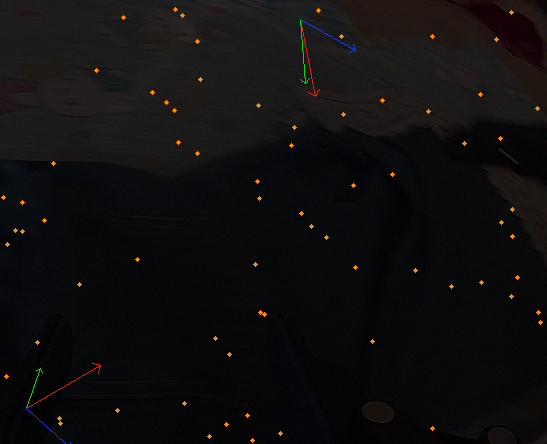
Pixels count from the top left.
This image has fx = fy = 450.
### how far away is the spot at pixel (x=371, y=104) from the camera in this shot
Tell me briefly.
The camera is 45.5 centimetres from the spot at pixel (x=371, y=104).

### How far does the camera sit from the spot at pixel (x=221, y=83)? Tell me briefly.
That's 38.1 centimetres.

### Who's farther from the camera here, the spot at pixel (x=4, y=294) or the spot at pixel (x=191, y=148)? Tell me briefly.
It would be the spot at pixel (x=191, y=148).

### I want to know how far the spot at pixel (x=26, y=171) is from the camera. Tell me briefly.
Estimated at 18.8 centimetres.

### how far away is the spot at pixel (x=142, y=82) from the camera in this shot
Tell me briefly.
34.5 centimetres or so.

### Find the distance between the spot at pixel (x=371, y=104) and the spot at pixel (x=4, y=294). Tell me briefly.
About 39.9 centimetres apart.

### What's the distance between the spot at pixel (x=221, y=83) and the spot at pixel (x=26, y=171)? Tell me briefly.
My estimate is 22.9 centimetres.

